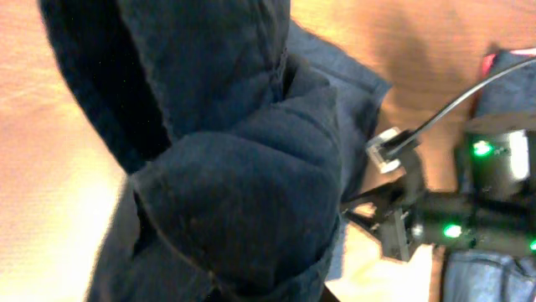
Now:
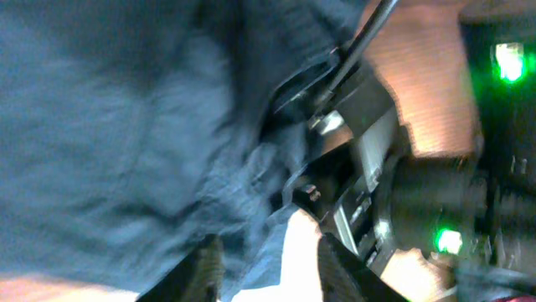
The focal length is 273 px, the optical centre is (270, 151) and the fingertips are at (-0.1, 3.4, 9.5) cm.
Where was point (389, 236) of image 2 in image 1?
[420, 234]
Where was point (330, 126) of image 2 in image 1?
[390, 168]
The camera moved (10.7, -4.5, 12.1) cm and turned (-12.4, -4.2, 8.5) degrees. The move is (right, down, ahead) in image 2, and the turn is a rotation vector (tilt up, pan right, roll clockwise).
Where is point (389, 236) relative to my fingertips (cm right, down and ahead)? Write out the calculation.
Same point in image 1: (420, 234)
Lens distortion: small
Corrected for the turn = (420, 234) rotated by (12.4, 4.2, -8.5) degrees = (448, 151)
Disparity in y = 151 - 236 = -85 px
Pixels from centre = 151 - 151 = 0 px
Depth = (focal length · move down - pixels from centre · move ahead) / disparity = (273 · (-4.5) - 0 · 12.1) / (-85) = (-1228.5 - 0) / (-85) = -1228.5 / (-85) = 14.5 cm
Right of the camera = (x - centre x) · depth / focal length = (389 - 270) · 14.5 / 273 = 6.3 cm
Down from the camera = (y - centre y) · depth / focal length = (236 - 151) · 14.5 / 273 = 4.5 cm
From the fingertips = (right, down, depth) - fingertips = (6.3, 4.5, 14.5) - (-0.1, 3.4, 9.5) = (6.4, 1.1, 5.0) cm
Between the fingers? no
